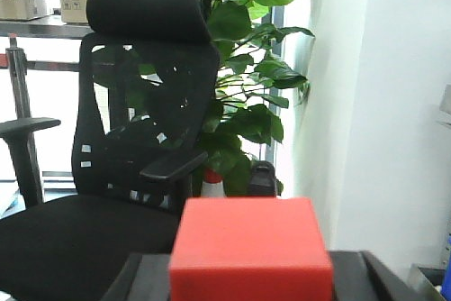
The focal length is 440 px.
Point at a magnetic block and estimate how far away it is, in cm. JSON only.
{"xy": [251, 269], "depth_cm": 8.3}
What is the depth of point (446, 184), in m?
1.357
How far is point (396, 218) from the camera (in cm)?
140.6
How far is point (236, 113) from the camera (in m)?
1.679
